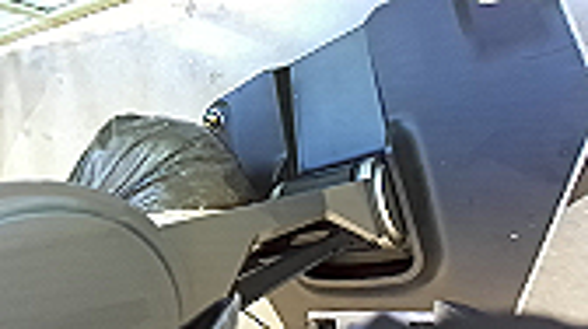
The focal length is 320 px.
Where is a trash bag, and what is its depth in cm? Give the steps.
Position in the image: (155, 159)
Opposite edges: (78, 164), (236, 164)
Apparent size = 236 − 78 = 158 px
Actual size ≈ 20.9 cm
Distance = focal length × actual size ÷ apparent size = 320 × 20.9 ÷ 158 = 42.3 cm
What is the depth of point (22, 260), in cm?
12.2
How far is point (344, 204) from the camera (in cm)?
34.4
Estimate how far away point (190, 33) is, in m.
1.112
